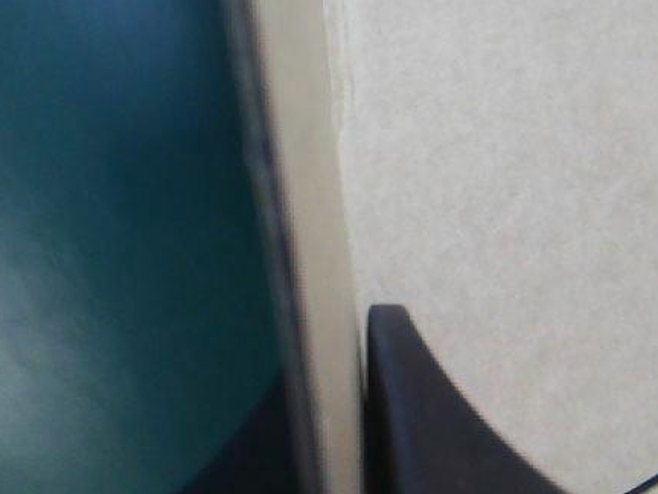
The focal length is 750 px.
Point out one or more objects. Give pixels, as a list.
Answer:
- brown cut-board box (555, 142)

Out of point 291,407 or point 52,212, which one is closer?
point 291,407

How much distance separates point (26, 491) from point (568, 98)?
187 mm

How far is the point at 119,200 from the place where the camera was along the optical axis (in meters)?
0.202

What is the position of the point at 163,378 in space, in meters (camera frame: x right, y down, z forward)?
(-0.045, 0.036, 0.215)

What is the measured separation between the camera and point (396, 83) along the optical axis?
0.208 meters

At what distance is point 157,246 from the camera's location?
0.206 m

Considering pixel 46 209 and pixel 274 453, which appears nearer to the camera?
pixel 274 453

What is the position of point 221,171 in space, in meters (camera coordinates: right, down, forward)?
(-0.029, -0.021, 0.205)

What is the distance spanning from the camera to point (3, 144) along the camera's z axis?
0.631 feet

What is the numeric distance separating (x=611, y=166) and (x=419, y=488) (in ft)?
0.590

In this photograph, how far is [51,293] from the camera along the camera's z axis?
20.4 centimetres

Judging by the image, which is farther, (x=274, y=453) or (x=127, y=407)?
(x=127, y=407)

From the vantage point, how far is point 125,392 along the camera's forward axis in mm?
214

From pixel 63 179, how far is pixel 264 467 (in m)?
0.141

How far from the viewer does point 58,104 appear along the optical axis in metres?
0.193

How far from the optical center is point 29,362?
0.678ft
